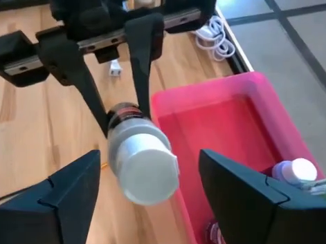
Question: For the next grasp on the pink tray @ <218, 117>, shift left or shift right?
Answer: right

Question: How far away along the pointing direction is the pink tray @ <218, 117> from the gripper fingertips in metres? Number only.
Answer: 0.270

